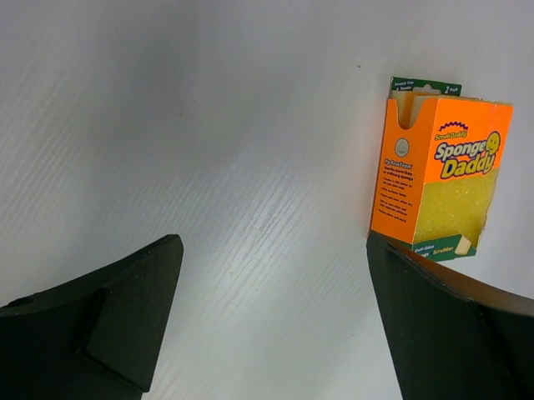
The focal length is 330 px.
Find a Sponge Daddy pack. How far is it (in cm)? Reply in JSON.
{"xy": [444, 141], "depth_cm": 21.2}
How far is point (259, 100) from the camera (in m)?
0.215
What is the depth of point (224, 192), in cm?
22.4
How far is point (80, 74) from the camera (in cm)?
18.0
